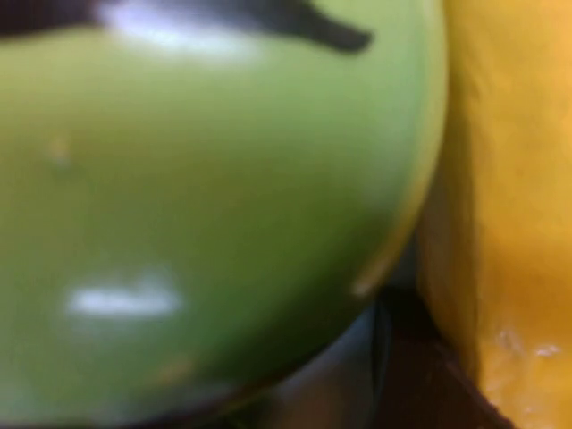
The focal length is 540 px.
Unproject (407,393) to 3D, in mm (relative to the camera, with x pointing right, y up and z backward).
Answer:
(16, -22, -72)

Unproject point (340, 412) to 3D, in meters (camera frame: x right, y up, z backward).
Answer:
(0.013, -0.042, -0.124)

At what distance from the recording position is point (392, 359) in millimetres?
82

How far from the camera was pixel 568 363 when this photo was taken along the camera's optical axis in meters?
0.089

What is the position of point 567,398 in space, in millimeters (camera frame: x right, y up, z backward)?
(47, -28, -91)

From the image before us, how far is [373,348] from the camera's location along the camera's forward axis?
0.118m

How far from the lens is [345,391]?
12.2 cm

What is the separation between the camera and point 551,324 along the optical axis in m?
0.087

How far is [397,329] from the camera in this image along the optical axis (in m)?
0.093

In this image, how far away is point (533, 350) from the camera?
88 mm

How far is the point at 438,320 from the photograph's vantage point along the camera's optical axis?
10.1cm

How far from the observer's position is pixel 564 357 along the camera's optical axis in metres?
0.089
